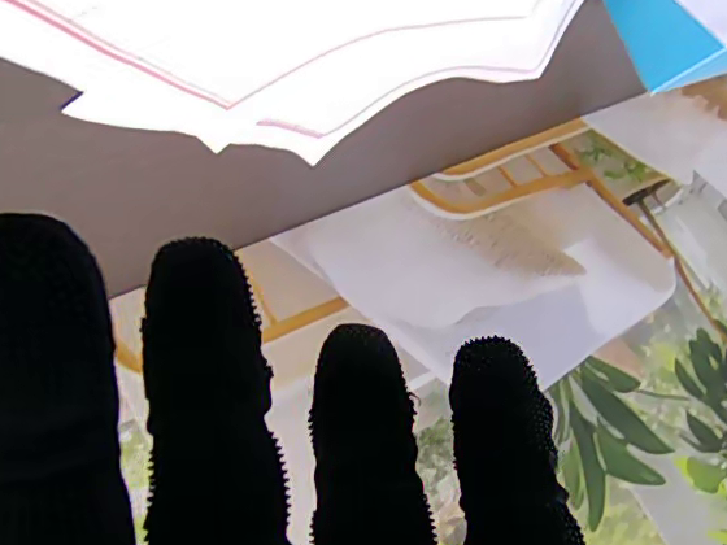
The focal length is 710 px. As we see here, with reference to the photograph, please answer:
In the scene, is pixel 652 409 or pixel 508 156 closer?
pixel 652 409

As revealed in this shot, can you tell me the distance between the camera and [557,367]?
593 millimetres

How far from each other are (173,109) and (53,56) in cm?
6.5

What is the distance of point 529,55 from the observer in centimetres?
33.3

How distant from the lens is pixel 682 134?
87.2 centimetres

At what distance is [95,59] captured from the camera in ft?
0.62

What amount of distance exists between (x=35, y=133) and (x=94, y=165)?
0.153 feet

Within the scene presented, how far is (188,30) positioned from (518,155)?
22.03 inches

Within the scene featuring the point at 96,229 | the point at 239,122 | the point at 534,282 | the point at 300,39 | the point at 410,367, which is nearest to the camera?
the point at 300,39

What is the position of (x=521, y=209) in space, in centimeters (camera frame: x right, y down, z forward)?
(14.9, -5.8, 68.0)

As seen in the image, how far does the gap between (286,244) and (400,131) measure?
0.507 ft

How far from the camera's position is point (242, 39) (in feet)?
0.72

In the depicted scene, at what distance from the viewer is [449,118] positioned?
489mm

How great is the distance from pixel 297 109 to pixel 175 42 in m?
0.11

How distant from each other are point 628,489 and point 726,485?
106mm

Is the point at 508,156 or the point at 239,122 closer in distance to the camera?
the point at 239,122

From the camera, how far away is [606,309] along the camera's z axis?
0.65m

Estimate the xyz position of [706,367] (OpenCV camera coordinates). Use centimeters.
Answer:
(32.6, 9.1, 67.2)

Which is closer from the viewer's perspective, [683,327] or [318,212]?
[318,212]

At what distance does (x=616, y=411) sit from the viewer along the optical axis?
1.949 feet

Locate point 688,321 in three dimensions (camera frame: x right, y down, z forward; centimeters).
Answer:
(31.8, 4.9, 69.7)

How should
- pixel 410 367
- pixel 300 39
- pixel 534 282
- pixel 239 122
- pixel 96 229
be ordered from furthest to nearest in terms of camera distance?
1. pixel 534 282
2. pixel 410 367
3. pixel 96 229
4. pixel 239 122
5. pixel 300 39

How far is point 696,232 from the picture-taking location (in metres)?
0.78
